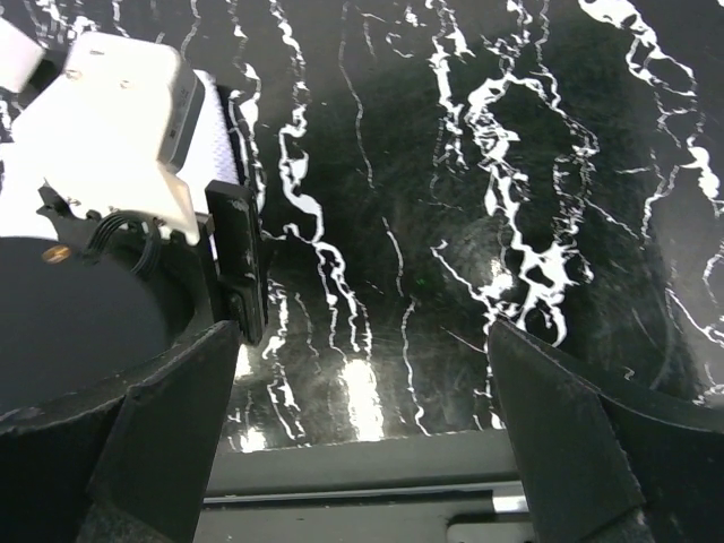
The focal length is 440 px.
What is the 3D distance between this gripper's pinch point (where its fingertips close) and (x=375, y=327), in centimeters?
15.7

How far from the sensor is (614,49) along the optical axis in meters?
0.25

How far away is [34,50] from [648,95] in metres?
0.29

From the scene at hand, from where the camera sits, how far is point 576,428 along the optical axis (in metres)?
0.09

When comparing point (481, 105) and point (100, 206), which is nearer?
point (100, 206)

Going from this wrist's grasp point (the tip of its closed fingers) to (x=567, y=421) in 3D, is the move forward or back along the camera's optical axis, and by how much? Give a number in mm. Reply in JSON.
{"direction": "back", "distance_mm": 57}

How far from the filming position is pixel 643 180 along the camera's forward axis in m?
0.25

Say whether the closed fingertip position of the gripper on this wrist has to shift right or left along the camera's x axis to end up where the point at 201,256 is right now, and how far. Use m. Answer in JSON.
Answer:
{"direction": "left", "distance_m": 0.072}

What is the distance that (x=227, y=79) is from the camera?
0.34 m

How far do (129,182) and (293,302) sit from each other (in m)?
0.17

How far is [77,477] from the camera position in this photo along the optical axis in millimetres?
68

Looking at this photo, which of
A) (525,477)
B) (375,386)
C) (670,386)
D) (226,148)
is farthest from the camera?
(226,148)

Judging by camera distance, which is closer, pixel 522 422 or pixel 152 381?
pixel 152 381

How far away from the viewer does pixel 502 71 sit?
0.27 metres

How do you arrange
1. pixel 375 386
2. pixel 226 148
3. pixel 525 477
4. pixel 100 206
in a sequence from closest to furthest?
pixel 525 477 → pixel 100 206 → pixel 375 386 → pixel 226 148

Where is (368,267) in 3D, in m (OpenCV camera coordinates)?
(0.001, -0.006, 0.306)

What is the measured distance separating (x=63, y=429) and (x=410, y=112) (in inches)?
10.79

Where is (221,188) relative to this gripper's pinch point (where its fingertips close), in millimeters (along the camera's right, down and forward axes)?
(-65, -59, 52)

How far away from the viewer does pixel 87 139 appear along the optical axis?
152 millimetres

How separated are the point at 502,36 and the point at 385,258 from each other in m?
0.16

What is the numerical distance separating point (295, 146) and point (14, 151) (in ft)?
0.99

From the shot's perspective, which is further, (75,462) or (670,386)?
(670,386)

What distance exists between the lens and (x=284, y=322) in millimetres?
328

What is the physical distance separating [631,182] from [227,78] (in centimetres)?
29.1

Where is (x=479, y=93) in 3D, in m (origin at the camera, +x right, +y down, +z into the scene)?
(0.071, -0.116, 0.279)

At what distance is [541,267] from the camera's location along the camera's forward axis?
270 millimetres

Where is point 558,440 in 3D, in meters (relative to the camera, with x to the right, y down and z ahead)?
(0.042, 0.036, 0.096)
